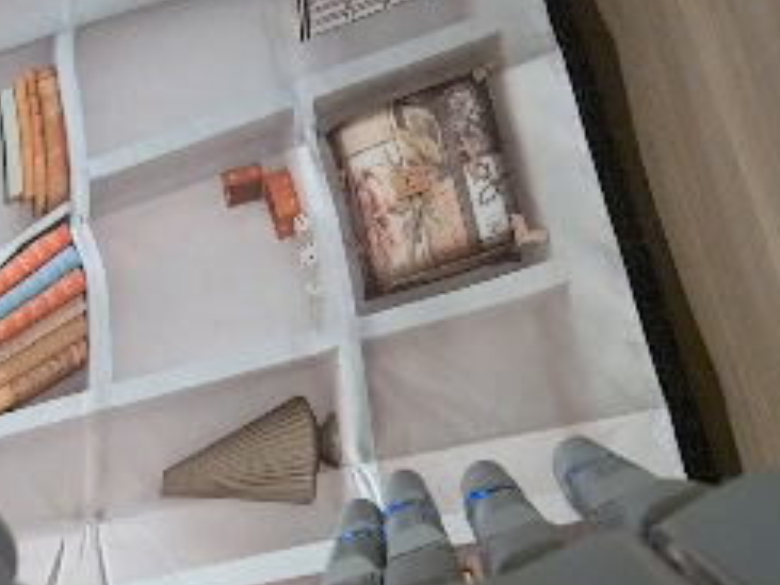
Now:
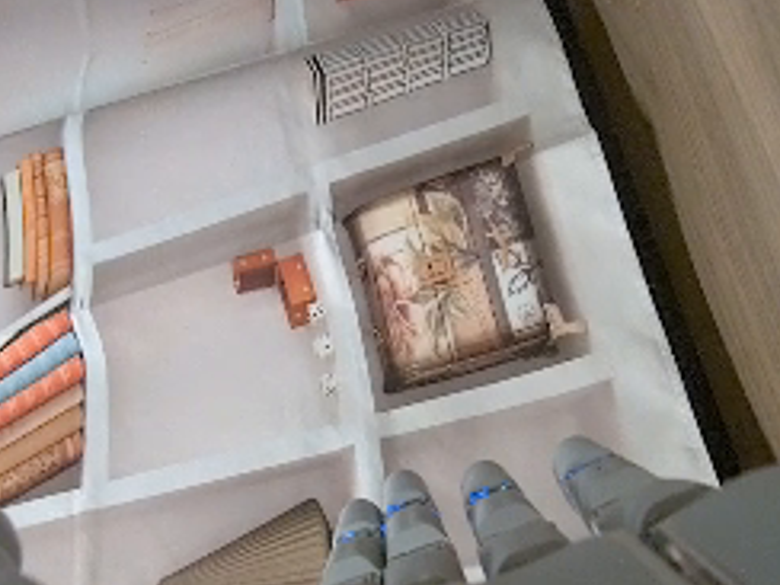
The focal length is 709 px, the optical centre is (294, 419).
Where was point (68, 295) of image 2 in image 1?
[67, 210]
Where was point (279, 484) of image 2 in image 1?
[270, 383]
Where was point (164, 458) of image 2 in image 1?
[163, 361]
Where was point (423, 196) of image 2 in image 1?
[401, 111]
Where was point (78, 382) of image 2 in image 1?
[80, 293]
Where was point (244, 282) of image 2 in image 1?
[234, 196]
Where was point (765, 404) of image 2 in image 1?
[698, 295]
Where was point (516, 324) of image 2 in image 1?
[485, 233]
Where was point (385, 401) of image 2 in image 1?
[365, 305]
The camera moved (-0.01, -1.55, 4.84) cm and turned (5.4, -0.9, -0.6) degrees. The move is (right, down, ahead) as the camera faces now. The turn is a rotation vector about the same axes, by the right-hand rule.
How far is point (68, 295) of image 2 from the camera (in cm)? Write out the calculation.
In image 1: (67, 210)
Lens distortion: small, but non-square pixels can throw off triangulation
Depth ≈ 56.5 cm
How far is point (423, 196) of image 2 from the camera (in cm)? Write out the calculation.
In image 1: (401, 111)
Lens distortion: small, but non-square pixels can throw off triangulation
Depth ≈ 48.3 cm
